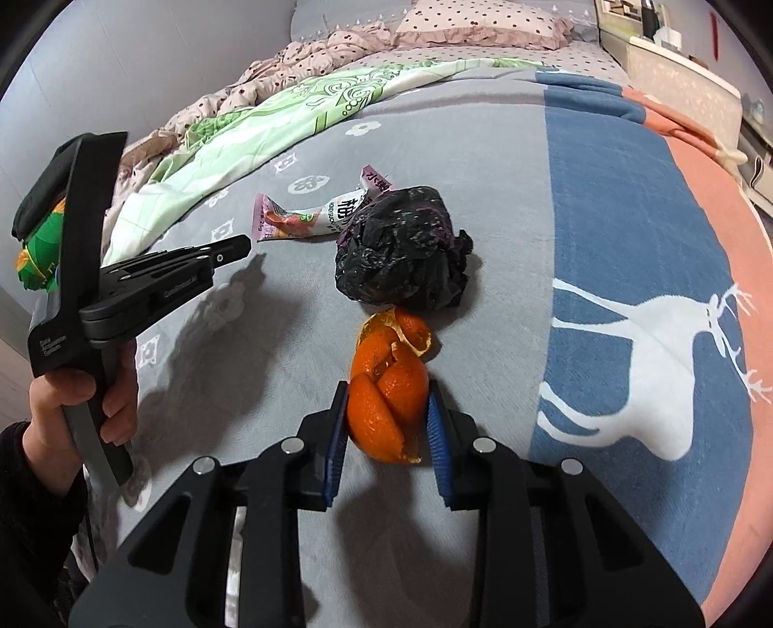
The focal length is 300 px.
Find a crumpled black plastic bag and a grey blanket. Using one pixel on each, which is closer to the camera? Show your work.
Crumpled black plastic bag: pixel (401, 251), depth: about 11.9 cm
Grey blanket: pixel (271, 368), depth: about 16.6 cm
Comparison: 11.9 < 16.6
Answer: crumpled black plastic bag
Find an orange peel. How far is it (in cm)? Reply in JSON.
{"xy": [389, 391], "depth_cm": 9.9}
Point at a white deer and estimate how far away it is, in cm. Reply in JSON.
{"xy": [642, 339], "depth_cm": 10.0}
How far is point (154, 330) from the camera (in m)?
0.23
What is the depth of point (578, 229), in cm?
14.6
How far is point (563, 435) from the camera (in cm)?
9.7
